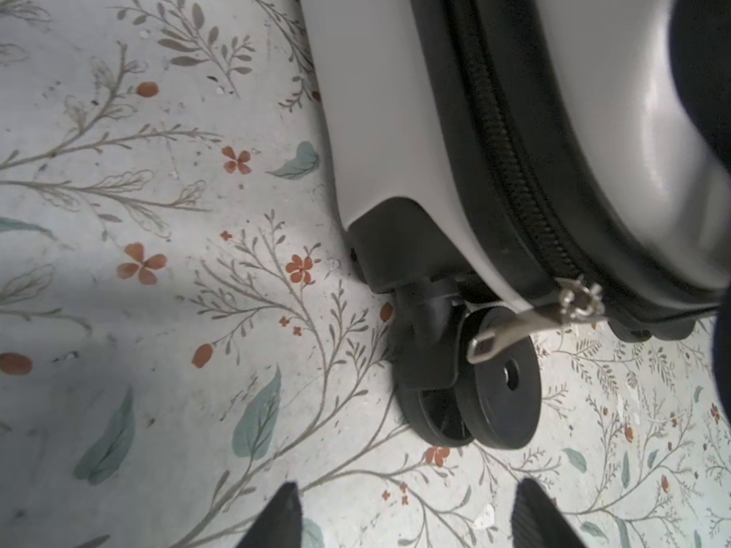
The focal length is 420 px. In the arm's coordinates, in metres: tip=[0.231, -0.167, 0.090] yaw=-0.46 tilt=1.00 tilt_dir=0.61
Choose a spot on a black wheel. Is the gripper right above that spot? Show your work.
Black wheel: pixel (498, 388)
Going straight down, the gripper lands at: (274, 481)
Offset right in the picture ≈ 0.074 m
Offset up in the picture ≈ 0.031 m
Picture right, in the arm's axes = (cos(yaw), sin(yaw)) = (cos(-0.46), sin(-0.46)) = (0.896, -0.444)
Picture up, in the arm's axes = (-sin(yaw), cos(yaw)) = (0.444, 0.896)
Move = offset right × picture right + offset up × picture up = 0.074 × (0.896, -0.444) + 0.031 × (0.444, 0.896) = (0.080, -0.005) m
Goal = tip + move = (0.231, -0.167) + (0.080, -0.005) = (0.311, -0.172) m
Length of the move = √(0.080² + (-0.005)²) = 0.080 m
Lined up (within 0.02 m)? 0.080 ≥ 0.02, so no
